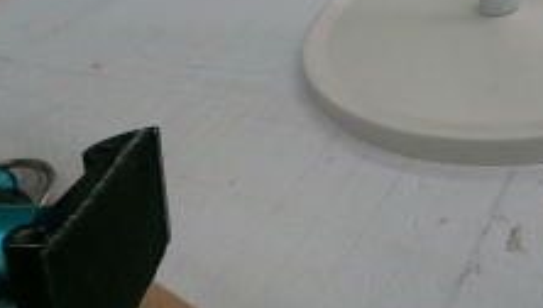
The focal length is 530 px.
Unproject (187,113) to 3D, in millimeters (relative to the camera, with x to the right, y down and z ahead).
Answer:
(-45, -22, 294)

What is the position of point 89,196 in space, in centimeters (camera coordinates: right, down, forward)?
(-2.5, 0.6, 7.7)

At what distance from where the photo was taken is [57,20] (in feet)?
1.610

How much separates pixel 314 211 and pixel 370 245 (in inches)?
1.17

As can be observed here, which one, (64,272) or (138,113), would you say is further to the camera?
(138,113)

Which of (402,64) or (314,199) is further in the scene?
(402,64)

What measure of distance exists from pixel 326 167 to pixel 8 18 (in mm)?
445

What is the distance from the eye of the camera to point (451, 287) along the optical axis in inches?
6.48

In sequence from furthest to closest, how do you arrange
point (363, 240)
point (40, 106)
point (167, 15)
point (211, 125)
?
point (167, 15), point (40, 106), point (211, 125), point (363, 240)

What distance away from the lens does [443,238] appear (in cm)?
17.9

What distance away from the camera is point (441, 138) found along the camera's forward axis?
20.2cm

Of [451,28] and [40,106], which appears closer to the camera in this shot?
[451,28]

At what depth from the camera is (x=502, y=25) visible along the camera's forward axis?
24.7cm

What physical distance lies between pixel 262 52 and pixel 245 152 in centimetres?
9.5

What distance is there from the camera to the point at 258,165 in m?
0.242

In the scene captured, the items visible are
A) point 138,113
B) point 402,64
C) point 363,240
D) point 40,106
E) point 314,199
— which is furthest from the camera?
point 40,106

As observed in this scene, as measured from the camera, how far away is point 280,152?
24.3 centimetres

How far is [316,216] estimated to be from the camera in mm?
206

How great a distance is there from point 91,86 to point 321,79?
0.174 m

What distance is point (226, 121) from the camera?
0.912 feet

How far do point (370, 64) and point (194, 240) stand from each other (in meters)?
0.117

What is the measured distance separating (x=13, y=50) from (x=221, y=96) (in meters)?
0.256

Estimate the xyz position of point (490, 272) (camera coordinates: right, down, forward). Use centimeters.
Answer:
(6.9, 3.7, 16.4)
